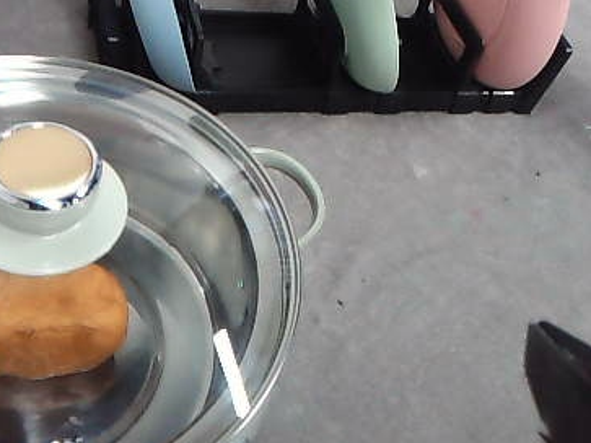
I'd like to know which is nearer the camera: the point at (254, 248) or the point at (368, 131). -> the point at (254, 248)
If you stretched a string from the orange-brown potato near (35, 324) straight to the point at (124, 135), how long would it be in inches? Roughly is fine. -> approximately 5 inches
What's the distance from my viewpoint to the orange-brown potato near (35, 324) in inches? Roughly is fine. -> approximately 14 inches
